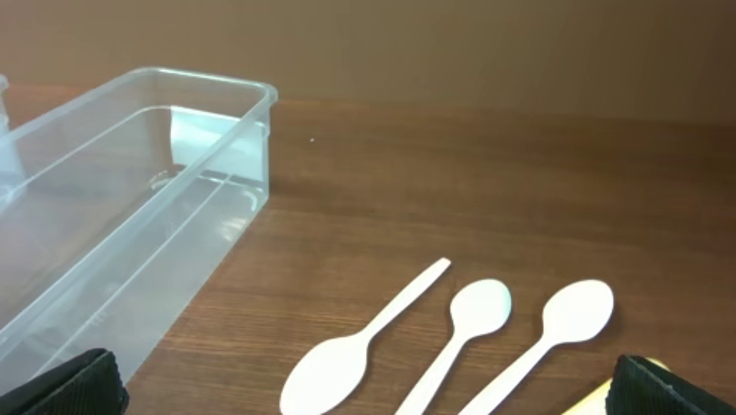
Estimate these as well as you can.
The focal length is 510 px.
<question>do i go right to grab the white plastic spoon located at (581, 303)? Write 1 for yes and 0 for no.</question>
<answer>1</answer>
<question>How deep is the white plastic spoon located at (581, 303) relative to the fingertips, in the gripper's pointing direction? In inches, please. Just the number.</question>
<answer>8.2</answer>
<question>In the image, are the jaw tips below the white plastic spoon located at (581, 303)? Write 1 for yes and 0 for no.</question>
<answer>1</answer>
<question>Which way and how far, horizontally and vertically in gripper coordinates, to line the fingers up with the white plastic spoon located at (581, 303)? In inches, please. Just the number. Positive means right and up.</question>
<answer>(5.7, -5.5)</answer>
